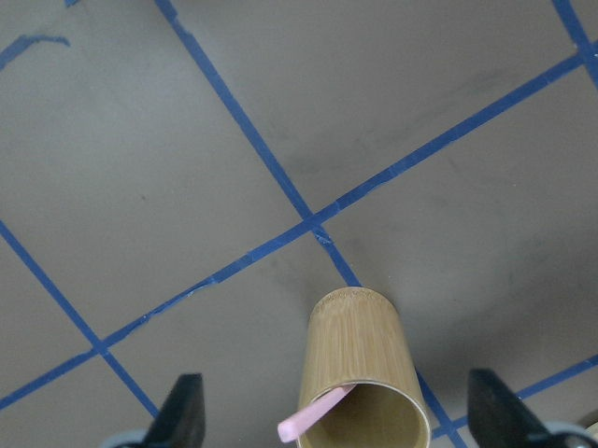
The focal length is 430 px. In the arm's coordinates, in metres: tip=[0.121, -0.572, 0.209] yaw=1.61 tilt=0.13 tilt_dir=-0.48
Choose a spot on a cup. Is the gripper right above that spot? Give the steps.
Cup: at (356, 336)
Going straight down, the gripper lands at: (331, 237)
Gap right in the image ≈ 0.016 m
Gap up in the image ≈ -0.051 m
Image right, in the arm's axes = (cos(yaw), sin(yaw)) = (cos(1.61), sin(1.61)) = (-0.039, 0.999)
Image up, in the arm's axes = (-sin(yaw), cos(yaw)) = (-0.999, -0.039)
Move = gap right · image right + gap up · image up = 0.016 · (-0.039, 0.999) + (-0.051) · (-0.999, -0.039) = (0.050, 0.018) m
Target = tip + move = (0.121, -0.572) + (0.050, 0.018) = (0.171, -0.554) m
Length of the move = √(0.050² + 0.018²) = 0.053 m
Lined up (within 0.02 m)? 0.053 ≥ 0.02, so no
